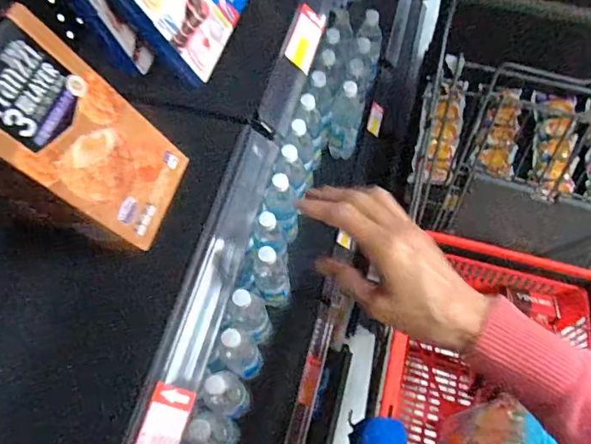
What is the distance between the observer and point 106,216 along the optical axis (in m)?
0.404

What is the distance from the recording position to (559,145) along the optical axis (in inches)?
43.71

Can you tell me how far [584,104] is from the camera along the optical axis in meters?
1.142

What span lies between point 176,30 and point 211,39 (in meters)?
0.051

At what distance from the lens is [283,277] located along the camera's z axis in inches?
36.62

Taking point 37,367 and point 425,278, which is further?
point 37,367

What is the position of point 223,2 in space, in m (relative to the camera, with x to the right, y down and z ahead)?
(-0.082, -0.252, 0.561)

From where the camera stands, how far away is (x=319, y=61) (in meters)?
1.014

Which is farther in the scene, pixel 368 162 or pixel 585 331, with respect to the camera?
pixel 368 162

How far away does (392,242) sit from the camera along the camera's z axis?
1.195ft

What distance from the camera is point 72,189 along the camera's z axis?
38.1 centimetres

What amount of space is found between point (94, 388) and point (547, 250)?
0.773m

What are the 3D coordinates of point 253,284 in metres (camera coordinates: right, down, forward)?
(-0.078, 0.117, 0.906)

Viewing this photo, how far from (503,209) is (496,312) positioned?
561mm

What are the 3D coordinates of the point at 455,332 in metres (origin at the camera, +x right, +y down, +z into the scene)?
(0.116, 0.080, 0.348)

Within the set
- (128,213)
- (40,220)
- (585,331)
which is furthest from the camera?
(585,331)

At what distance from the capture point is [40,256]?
572mm

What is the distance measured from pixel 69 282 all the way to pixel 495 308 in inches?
19.47

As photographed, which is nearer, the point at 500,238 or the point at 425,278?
the point at 425,278

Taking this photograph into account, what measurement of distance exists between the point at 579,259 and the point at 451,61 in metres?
0.425

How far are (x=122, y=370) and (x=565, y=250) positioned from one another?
2.496 ft

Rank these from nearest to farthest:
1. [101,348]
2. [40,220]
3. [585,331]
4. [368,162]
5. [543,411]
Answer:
[543,411]
[40,220]
[101,348]
[585,331]
[368,162]

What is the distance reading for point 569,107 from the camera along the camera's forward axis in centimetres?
116.4
